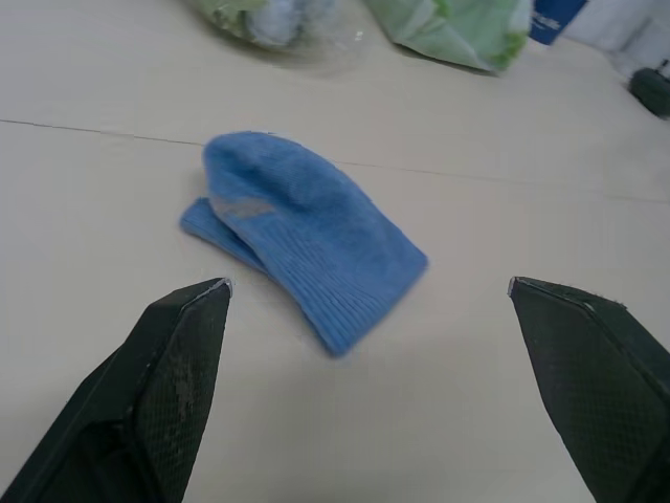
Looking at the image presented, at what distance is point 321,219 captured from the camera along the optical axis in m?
0.205

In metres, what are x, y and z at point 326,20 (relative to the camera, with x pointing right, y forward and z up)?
(-0.007, 0.307, 0.173)

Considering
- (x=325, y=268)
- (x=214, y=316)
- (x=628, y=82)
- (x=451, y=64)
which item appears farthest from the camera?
(x=628, y=82)

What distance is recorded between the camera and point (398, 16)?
396 millimetres

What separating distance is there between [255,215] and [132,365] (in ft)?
0.428

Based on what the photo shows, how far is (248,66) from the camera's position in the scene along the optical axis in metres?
0.318

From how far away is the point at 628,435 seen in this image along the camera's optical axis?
0.063m

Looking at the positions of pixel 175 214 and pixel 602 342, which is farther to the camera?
pixel 175 214

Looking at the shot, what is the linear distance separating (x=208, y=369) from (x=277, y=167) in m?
0.128

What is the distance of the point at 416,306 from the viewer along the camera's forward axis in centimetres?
21.3

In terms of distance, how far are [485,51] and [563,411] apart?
0.437 m

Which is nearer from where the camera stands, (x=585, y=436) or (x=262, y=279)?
(x=585, y=436)

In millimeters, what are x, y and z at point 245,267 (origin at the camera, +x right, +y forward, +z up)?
(-42, 195, -8)

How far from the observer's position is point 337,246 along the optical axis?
20.5 centimetres

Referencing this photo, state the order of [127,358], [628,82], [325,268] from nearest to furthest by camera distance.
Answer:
[127,358] < [325,268] < [628,82]

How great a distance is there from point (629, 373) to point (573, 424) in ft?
0.066

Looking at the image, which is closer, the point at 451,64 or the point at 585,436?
the point at 585,436

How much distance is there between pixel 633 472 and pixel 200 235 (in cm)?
17.4

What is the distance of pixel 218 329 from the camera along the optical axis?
94 millimetres

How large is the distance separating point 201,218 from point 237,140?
0.041 meters

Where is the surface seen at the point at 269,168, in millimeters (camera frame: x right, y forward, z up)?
(-31, 196, 39)

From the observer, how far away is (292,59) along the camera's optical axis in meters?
0.347

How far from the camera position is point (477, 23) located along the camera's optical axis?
0.428 m
